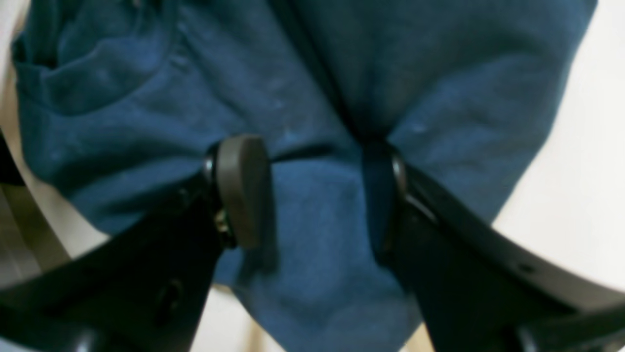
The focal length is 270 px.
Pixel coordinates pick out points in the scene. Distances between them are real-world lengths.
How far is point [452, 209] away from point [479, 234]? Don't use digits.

one centimetre

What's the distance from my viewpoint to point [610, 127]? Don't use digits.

eleven centimetres

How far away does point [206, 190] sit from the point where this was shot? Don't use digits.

eight centimetres

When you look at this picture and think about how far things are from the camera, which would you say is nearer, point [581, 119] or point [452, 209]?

point [452, 209]

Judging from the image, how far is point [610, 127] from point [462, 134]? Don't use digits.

seven centimetres

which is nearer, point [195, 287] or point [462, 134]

point [195, 287]

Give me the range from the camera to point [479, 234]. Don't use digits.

six centimetres

